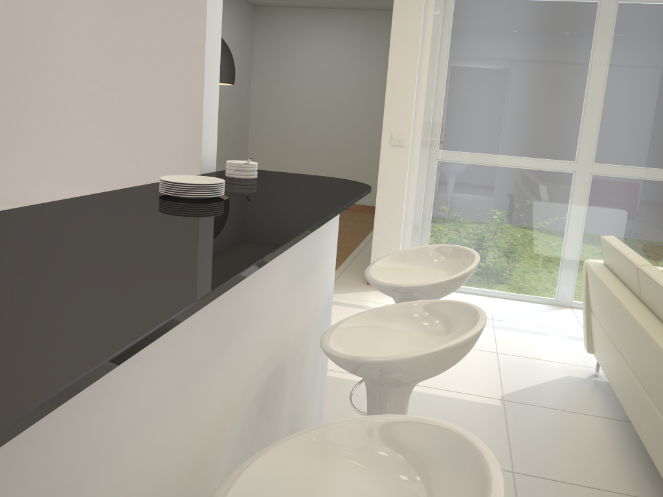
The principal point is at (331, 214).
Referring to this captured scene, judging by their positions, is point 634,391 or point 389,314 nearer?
point 389,314

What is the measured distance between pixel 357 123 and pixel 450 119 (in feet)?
14.3

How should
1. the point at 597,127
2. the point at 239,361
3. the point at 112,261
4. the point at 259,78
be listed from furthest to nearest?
the point at 259,78, the point at 597,127, the point at 239,361, the point at 112,261

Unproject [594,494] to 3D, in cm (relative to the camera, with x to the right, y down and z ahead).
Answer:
(112, 119, 244)

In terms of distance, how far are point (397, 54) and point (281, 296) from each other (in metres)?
3.68

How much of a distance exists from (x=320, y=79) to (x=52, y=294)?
8.80 meters

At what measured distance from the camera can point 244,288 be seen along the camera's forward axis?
4.52ft

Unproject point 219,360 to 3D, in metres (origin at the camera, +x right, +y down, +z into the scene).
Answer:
(-0.25, 0.32, 1.27)

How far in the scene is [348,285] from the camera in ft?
17.1

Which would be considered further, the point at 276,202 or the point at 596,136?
the point at 596,136

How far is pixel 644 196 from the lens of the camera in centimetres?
479

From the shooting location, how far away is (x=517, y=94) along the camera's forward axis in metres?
4.90

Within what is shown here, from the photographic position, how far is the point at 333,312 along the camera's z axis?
4471 mm

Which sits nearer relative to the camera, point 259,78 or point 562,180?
point 562,180

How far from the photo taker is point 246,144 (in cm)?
971

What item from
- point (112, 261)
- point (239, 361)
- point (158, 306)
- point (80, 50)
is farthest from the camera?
point (80, 50)

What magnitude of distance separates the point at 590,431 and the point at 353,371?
211 centimetres

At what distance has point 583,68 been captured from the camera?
4.75 metres

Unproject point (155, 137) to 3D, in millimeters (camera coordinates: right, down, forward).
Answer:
(-774, -340, 2524)

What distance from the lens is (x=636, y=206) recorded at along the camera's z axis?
15.8ft

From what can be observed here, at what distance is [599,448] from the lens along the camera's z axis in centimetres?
281

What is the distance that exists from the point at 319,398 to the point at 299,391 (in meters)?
0.40

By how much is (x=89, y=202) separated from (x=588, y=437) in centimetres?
263
